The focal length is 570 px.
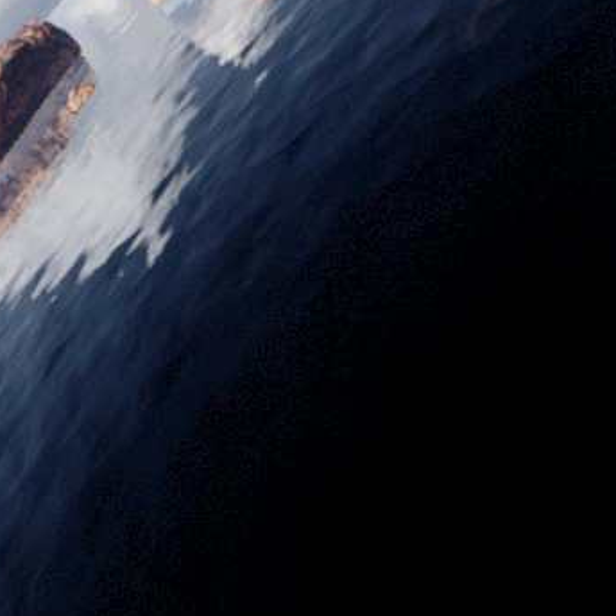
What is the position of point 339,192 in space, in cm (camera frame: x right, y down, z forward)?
(192, -705, 3743)

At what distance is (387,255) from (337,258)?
3.59 metres

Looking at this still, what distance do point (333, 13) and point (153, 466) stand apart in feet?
147

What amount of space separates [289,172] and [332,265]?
13.0 m

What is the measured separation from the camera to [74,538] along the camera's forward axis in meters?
33.1

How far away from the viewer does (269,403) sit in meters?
29.4

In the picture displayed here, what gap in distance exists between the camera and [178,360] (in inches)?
1486

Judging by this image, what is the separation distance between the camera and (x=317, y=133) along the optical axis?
44315mm

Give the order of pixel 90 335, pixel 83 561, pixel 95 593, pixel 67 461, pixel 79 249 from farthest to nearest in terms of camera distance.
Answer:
pixel 79 249 > pixel 90 335 > pixel 67 461 > pixel 83 561 > pixel 95 593

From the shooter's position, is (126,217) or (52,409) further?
(126,217)

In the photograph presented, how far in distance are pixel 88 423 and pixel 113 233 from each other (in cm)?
2660

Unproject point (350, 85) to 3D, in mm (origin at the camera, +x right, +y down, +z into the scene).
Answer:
(3072, -16358, 45569)

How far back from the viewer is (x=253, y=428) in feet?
95.2

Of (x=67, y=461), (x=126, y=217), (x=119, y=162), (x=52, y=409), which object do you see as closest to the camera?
(x=67, y=461)

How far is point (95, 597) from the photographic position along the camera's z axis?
28690mm

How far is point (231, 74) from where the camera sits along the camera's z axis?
66.2m

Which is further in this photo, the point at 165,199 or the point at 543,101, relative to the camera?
the point at 165,199

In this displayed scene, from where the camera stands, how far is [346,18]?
2120 inches

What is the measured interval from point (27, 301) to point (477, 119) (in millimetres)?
55303

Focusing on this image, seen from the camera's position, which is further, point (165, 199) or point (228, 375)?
point (165, 199)

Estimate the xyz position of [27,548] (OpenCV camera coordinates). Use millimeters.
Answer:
(-18573, 15953, 35732)

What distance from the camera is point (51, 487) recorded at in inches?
1516

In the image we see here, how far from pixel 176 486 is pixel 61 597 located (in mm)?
9623
